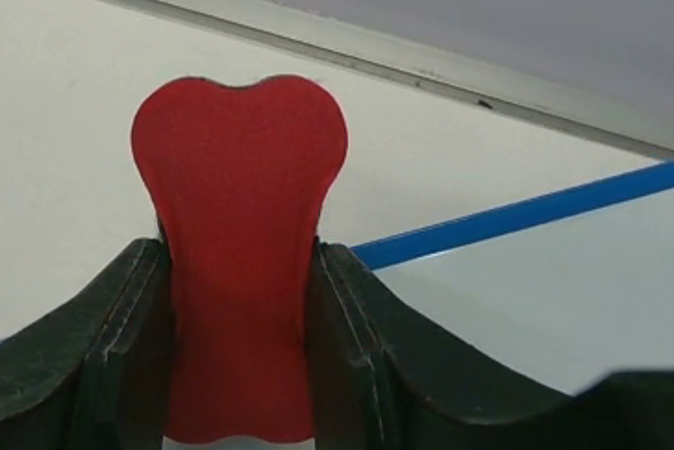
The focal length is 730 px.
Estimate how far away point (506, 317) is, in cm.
16.7
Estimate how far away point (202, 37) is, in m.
0.375
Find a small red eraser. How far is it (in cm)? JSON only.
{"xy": [237, 162], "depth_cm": 13.2}
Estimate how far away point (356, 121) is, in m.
0.348
